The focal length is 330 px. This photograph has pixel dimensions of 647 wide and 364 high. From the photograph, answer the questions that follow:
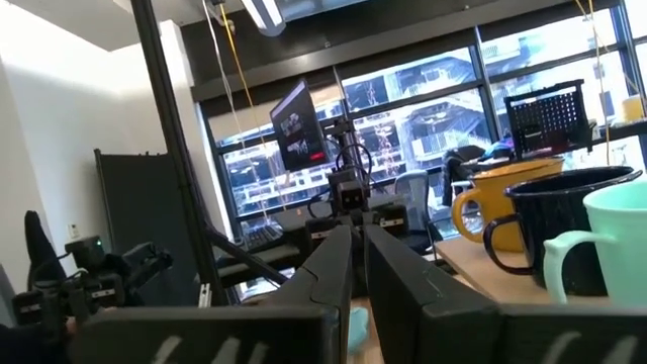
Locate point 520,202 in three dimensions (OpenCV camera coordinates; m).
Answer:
(0.169, 0.018, 0.288)

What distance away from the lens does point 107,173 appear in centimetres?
304.7

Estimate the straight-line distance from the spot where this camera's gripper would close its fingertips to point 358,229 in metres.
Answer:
0.492

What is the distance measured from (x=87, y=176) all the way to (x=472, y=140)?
391.7cm

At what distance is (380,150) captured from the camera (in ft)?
12.429

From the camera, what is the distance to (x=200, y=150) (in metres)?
3.704

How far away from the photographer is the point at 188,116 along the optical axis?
3.690 m

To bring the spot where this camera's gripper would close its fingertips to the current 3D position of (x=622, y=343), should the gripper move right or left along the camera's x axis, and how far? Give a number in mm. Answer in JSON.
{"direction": "right", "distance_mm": 21}

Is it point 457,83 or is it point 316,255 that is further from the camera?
point 457,83

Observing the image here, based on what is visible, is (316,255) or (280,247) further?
(280,247)

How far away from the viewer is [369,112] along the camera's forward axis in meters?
3.772

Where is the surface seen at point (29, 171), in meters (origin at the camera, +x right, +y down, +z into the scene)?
(-2.330, -0.088, 2.525)

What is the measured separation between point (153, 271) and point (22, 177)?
249.3cm

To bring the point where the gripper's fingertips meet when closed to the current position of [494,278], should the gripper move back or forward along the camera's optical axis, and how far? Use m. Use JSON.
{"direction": "forward", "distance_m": 0.226}

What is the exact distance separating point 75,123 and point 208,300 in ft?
10.238

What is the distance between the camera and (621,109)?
245.2 cm

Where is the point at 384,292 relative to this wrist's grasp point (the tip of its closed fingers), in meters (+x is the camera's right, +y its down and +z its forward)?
(0.003, 0.009, -0.028)

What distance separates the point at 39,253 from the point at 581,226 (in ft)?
10.046

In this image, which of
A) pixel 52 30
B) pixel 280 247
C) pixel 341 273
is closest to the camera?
pixel 341 273

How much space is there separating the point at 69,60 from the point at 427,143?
12.170 feet

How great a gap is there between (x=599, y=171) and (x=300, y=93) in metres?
1.115

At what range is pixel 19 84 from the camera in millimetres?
2600

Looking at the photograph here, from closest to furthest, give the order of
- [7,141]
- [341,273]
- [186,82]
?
[341,273] < [7,141] < [186,82]

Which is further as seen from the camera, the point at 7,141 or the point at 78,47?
the point at 78,47

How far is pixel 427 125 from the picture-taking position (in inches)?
147.22

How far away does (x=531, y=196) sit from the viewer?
273mm

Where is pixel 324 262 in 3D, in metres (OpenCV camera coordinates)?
(-0.001, 0.018, 0.076)
